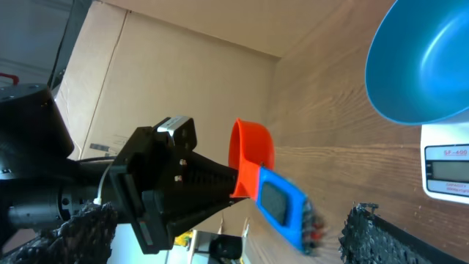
How far does the hand need to go straight ahead to be even with the blue bowl seen at 418,62 in cm?
Answer: 23.9
vertical offset, wrist-cam image, gripper line to the blue bowl seen at 418,62
In cm, please. Positive means up.
Answer: +2.5
Going 30 centimetres along the direction the fingers point: short of the white scale seen at 445,136 still?
Answer: nope
